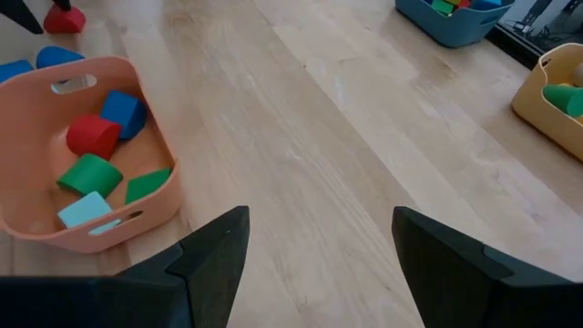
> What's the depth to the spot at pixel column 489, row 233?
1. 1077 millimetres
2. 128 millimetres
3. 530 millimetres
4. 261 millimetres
4
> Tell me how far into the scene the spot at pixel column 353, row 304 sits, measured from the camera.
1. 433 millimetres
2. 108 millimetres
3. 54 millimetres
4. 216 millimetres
4
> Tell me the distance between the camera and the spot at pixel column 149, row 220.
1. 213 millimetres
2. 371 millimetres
1
